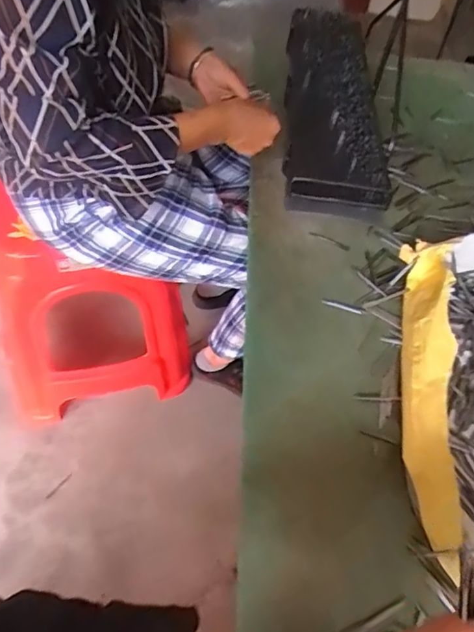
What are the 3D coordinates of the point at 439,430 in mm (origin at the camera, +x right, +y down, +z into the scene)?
(205, 115, 506)

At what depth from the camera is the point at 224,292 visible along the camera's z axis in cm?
134.5

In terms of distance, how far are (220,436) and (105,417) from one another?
0.275 metres

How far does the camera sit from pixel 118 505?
3.391ft

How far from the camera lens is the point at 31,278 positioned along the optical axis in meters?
0.905

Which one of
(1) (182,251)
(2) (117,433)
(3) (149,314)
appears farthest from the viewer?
(2) (117,433)

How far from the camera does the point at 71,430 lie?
3.793ft

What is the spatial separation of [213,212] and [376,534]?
0.539 m

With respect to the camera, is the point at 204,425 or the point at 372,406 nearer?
the point at 372,406

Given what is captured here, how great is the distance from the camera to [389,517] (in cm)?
49.5

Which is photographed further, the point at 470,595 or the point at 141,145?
the point at 141,145

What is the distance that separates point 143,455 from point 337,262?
0.631m

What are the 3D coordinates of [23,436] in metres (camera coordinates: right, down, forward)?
(-0.480, 0.270, 1.161)

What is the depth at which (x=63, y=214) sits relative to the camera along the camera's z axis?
2.504 feet

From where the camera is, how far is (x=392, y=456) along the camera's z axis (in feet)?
1.756

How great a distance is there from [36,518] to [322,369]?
77.6cm

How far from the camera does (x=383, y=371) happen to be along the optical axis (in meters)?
0.607

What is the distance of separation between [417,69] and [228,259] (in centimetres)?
66.8

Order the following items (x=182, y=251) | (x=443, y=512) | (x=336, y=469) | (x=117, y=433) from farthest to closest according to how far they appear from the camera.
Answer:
(x=117, y=433), (x=182, y=251), (x=336, y=469), (x=443, y=512)

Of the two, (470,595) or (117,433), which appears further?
(117,433)

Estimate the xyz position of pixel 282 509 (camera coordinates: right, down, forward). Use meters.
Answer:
(0.045, 0.193, 0.505)

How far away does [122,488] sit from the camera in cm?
105.5

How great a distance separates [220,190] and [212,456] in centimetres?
54.1
